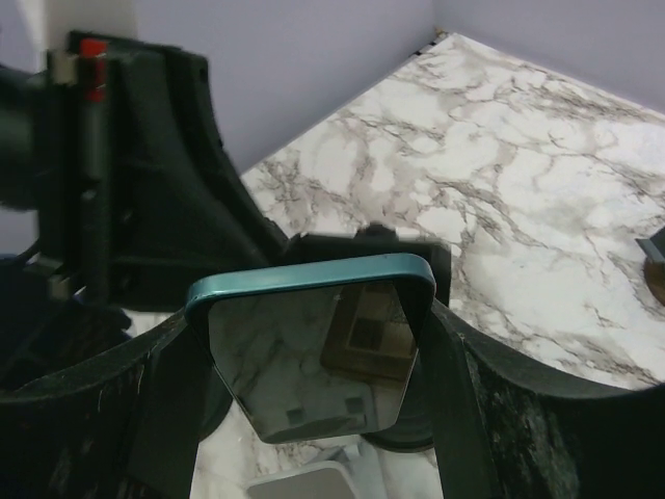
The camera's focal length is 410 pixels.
Give the range difference of the point at column 507, row 270 relative to the point at column 484, row 392.
~0.314 m
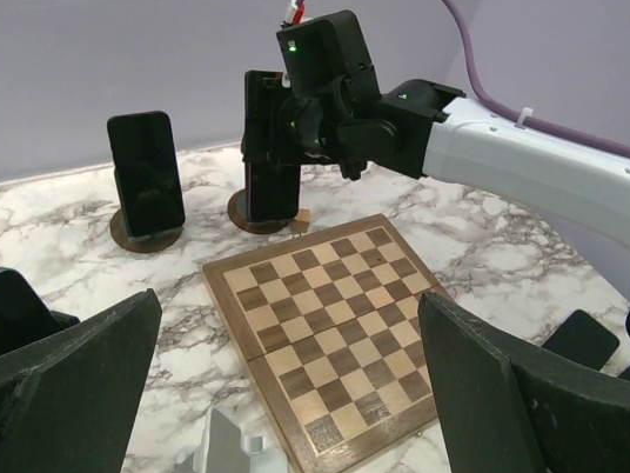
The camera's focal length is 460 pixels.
Give the range difference of the point at column 200, row 119 relative to the point at column 480, row 359.
~0.631 m
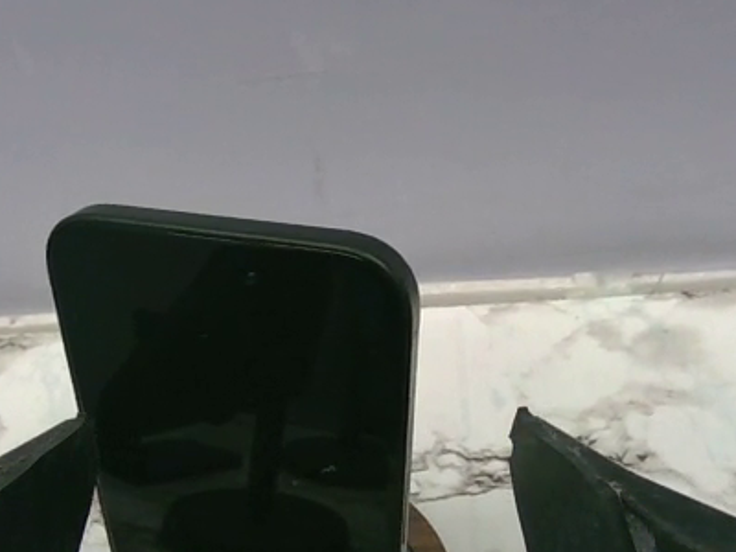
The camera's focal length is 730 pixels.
Give the range difference of the point at column 442, row 210 relative to the point at column 30, row 11.
~0.063 m
